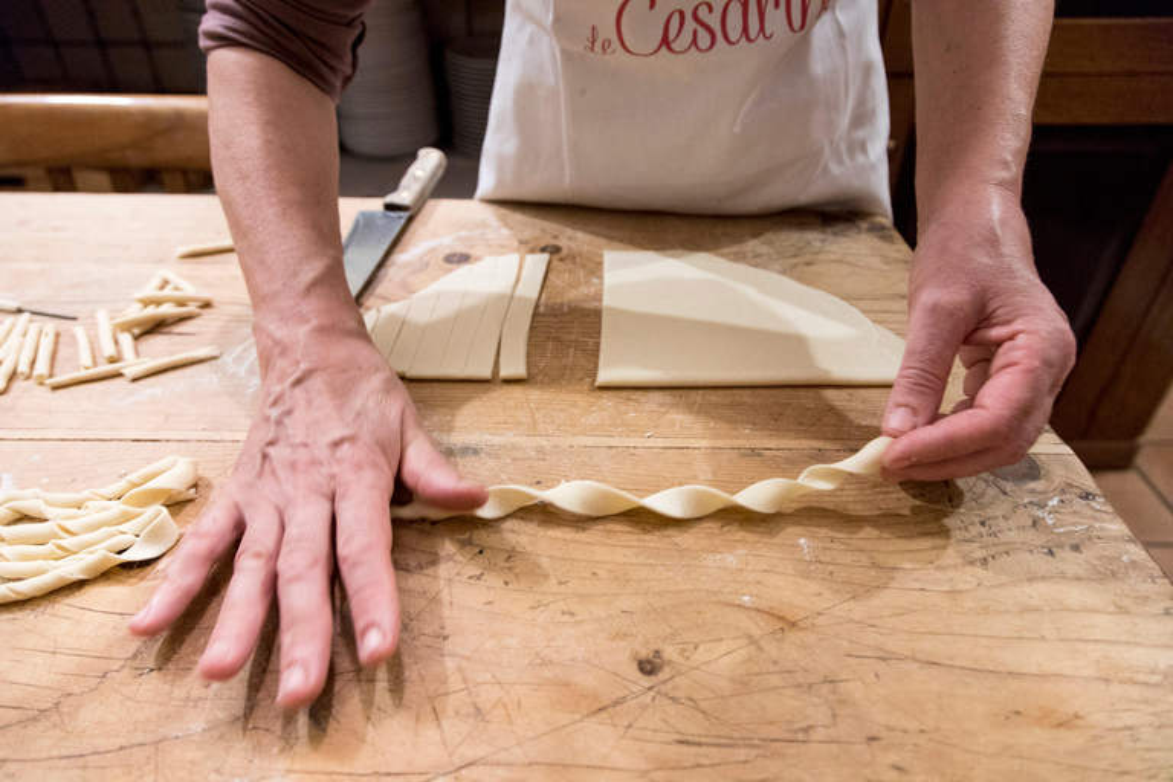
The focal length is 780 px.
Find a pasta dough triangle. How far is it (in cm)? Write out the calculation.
Location: (730, 327)
Opposite edges: (605, 312), (901, 352)
Span in the image = sqrt((901 - 605)**2 + (352 - 312)**2) = 299 px
Actual span ~ 19.1 cm
Distance from the camera = focal length * actual span / span in the image = 780 * 19.1 / 299 = 49.8 cm
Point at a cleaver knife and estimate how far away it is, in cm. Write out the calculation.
Location: (390, 219)
Opposite edges: (347, 284), (439, 150)
Span in the image = sqrt((439 - 347)**2 + (284 - 150)**2) = 163 px
Actual span ~ 12.6 cm
Distance from the camera = focal length * actual span / span in the image = 780 * 12.6 / 163 = 60.3 cm
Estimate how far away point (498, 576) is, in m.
0.37
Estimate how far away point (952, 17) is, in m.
0.44
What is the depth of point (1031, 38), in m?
0.42
